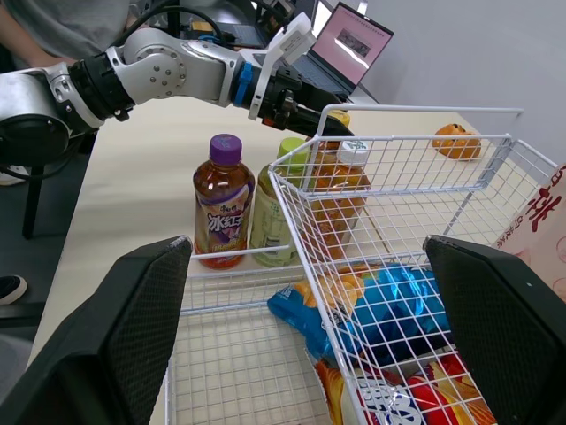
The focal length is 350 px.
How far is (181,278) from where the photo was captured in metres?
0.092

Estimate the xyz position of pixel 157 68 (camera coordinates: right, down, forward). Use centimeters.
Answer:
(-12.0, -13.9, 32.7)

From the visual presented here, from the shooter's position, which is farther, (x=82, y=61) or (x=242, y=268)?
(x=242, y=268)

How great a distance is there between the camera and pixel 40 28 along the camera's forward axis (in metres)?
0.980

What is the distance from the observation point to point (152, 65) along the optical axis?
322mm

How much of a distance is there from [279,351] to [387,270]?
13.4cm

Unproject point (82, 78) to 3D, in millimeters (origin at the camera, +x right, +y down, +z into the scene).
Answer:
(-187, -127, 318)

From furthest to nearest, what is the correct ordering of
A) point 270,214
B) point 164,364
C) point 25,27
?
point 25,27 > point 270,214 > point 164,364

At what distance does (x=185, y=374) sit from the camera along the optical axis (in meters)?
0.312

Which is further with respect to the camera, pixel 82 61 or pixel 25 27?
pixel 25 27

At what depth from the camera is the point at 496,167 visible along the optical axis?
316 mm

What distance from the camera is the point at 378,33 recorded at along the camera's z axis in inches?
42.90

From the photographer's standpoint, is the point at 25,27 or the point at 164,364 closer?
the point at 164,364

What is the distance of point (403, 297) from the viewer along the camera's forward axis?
0.953 ft

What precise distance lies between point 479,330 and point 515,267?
1.6 cm

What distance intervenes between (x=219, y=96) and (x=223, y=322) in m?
0.239

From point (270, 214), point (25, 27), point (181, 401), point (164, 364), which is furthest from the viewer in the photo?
point (25, 27)

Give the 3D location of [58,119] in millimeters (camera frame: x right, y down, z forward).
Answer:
(-206, -87, 314)

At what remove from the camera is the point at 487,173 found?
1.052ft

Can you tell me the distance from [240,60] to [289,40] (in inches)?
2.25

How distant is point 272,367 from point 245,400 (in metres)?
0.039

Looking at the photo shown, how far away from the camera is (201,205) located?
1.150 feet

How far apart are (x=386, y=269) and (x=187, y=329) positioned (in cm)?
20.1
